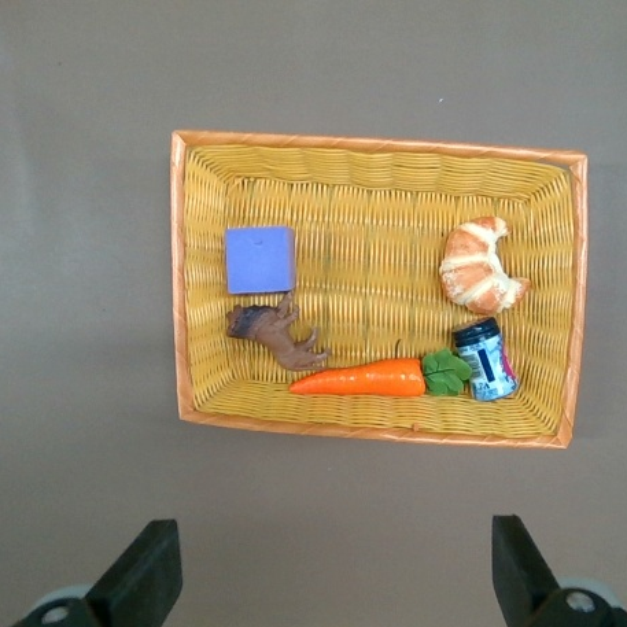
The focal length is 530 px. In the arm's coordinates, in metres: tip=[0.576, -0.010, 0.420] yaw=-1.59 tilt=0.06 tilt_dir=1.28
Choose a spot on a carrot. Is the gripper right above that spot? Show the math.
Carrot: at (390, 376)
Going straight down, the gripper lands at: (383, 349)
Offset right in the picture ≈ 0.007 m
Offset up in the picture ≈ -0.025 m
Picture right, in the arm's axes = (cos(yaw), sin(yaw)) = (cos(-1.59), sin(-1.59)) = (-0.019, -1.000)
Picture up, in the arm's axes = (-sin(yaw), cos(yaw)) = (1.000, -0.019)
Move = offset right × picture right + offset up × picture up = 0.007 × (-0.019, -1.000) + (-0.025) × (1.000, -0.019) = (-0.025, -0.007) m
Goal = tip + move = (0.576, -0.010) + (-0.025, -0.007) = (0.551, -0.017) m
Distance to move = √((-0.025)² + (-0.007)²) = 0.026 m
Lined up (within 0.02 m)? 0.026 ≥ 0.02, so no
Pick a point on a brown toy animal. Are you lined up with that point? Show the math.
Brown toy animal: at (265, 325)
Going straight down, the gripper lands at: (383, 349)
Offset right in the picture ≈ -0.120 m
Offset up in the picture ≈ 0.030 m
Picture right, in the arm's axes = (cos(yaw), sin(yaw)) = (cos(-1.59), sin(-1.59)) = (-0.019, -1.000)
Picture up, in the arm's axes = (-sin(yaw), cos(yaw)) = (1.000, -0.019)
Move = offset right × picture right + offset up × picture up = -0.120 × (-0.019, -1.000) + 0.030 × (1.000, -0.019) = (0.032, 0.119) m
Goal = tip + move = (0.576, -0.010) + (0.032, 0.119) = (0.608, 0.109) m
Distance to move = √(0.032² + 0.119²) = 0.123 m
Lined up (within 0.02 m)? 0.123 ≥ 0.02, so no
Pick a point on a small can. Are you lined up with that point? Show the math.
Small can: at (478, 339)
Going straight down, the gripper lands at: (383, 349)
Offset right in the picture ≈ 0.096 m
Offset up in the picture ≈ 0.014 m
Picture right, in the arm's axes = (cos(yaw), sin(yaw)) = (cos(-1.59), sin(-1.59)) = (-0.019, -1.000)
Picture up, in the arm's axes = (-sin(yaw), cos(yaw)) = (1.000, -0.019)
Move = offset right × picture right + offset up × picture up = 0.096 × (-0.019, -1.000) + 0.014 × (1.000, -0.019) = (0.012, -0.096) m
Goal = tip + move = (0.576, -0.010) + (0.012, -0.096) = (0.588, -0.106) m
Distance to move = √(0.012² + (-0.096)²) = 0.097 m
Lined up (within 0.02 m)? 0.097 ≥ 0.02, so no
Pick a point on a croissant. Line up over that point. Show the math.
Croissant: at (475, 281)
Going straight down, the gripper lands at: (383, 349)
Offset right in the picture ≈ 0.092 m
Offset up in the picture ≈ 0.071 m
Picture right, in the arm's axes = (cos(yaw), sin(yaw)) = (cos(-1.59), sin(-1.59)) = (-0.019, -1.000)
Picture up, in the arm's axes = (-sin(yaw), cos(yaw)) = (1.000, -0.019)
Move = offset right × picture right + offset up × picture up = 0.092 × (-0.019, -1.000) + 0.071 × (1.000, -0.019) = (0.069, -0.093) m
Goal = tip + move = (0.576, -0.010) + (0.069, -0.093) = (0.645, -0.103) m
Distance to move = √(0.069² + (-0.093)²) = 0.116 m
Lined up before the move (within 0.02 m)? 0.116 ≥ 0.02, so no
